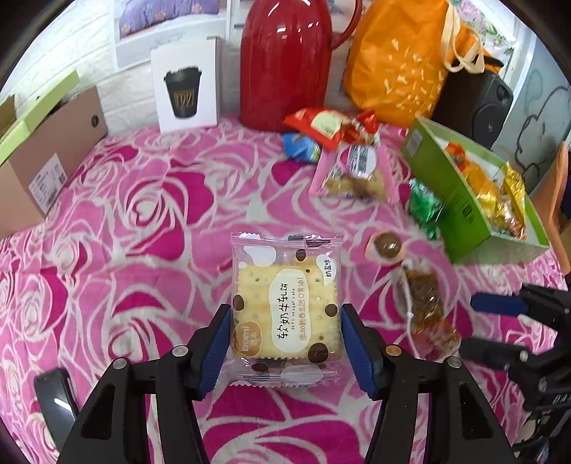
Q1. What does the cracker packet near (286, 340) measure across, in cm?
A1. 5.7 cm

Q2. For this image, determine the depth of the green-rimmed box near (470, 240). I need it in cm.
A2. 16.8 cm

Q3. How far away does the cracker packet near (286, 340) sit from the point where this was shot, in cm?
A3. 10.2 cm

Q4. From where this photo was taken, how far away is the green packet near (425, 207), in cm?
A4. 19.5 cm

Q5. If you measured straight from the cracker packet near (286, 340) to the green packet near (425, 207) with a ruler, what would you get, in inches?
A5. 7.7 in

